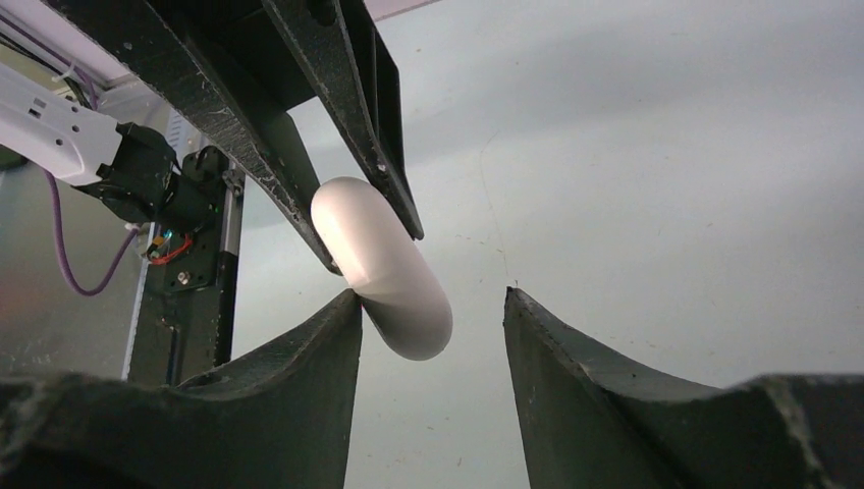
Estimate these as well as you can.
the case left-right offset - 0.6 inches to the left
camera range to the case - 5.3 inches
